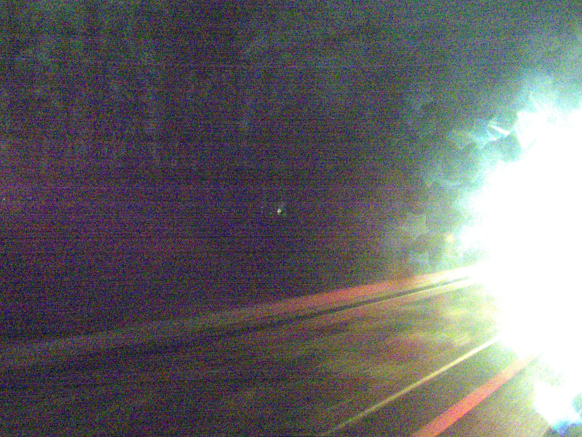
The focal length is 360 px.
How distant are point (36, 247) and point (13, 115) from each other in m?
29.8

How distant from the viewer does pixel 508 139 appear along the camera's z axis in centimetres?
4699

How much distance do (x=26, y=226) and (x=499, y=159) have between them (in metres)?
54.4

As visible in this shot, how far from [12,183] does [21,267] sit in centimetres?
2789

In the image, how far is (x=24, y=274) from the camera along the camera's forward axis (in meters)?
6.63

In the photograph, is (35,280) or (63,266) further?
(35,280)

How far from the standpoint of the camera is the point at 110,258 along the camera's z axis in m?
5.90

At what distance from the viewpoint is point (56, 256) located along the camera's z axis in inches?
228

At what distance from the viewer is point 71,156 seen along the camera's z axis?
12138mm

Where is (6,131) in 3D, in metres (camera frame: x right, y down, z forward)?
(-21.53, -6.35, 27.75)

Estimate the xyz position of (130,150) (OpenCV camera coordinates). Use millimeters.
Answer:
(-23364, -9529, 53210)

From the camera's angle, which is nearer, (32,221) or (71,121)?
(32,221)

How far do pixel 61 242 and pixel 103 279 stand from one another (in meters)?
0.84

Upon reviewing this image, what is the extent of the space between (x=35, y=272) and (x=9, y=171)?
2803 cm

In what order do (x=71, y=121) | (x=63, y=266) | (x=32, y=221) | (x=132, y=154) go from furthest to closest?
1. (x=132, y=154)
2. (x=71, y=121)
3. (x=32, y=221)
4. (x=63, y=266)

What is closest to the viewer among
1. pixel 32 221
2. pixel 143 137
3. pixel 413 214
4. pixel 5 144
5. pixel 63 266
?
pixel 63 266

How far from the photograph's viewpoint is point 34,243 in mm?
5537

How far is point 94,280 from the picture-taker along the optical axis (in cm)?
576

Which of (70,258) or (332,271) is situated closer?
(70,258)

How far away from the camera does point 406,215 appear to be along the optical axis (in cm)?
880

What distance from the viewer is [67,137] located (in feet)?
40.6

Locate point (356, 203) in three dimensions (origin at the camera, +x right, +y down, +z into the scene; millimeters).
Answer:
(1622, -353, 8863)

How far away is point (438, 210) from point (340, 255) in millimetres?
4020
